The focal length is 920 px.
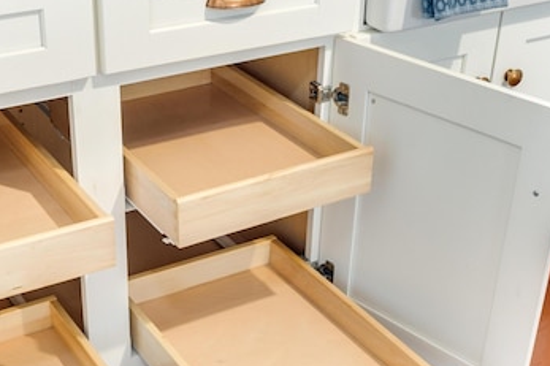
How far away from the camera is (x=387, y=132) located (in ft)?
5.04

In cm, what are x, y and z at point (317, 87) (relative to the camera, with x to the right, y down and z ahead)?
(7, -17, 162)

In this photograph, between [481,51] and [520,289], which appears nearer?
[520,289]

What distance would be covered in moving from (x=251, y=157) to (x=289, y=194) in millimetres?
192

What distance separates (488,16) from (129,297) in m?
0.84

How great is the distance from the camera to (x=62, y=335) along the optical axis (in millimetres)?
1564

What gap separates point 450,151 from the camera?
1.44m

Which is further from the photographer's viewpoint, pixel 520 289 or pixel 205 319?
pixel 205 319

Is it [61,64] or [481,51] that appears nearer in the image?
[61,64]

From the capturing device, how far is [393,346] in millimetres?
1531

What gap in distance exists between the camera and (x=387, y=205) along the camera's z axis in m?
1.59

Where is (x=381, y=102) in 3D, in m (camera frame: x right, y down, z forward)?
(0.18, -0.13, 1.53)

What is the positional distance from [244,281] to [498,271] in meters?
0.55

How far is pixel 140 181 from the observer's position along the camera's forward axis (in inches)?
56.6

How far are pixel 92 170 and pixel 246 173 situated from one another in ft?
0.90

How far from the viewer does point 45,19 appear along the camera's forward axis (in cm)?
126

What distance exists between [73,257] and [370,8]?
2.22ft

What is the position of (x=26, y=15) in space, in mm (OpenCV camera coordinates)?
(-341, -230, 1252)

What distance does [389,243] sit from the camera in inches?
63.7

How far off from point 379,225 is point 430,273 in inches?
5.3

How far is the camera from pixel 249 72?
6.09ft
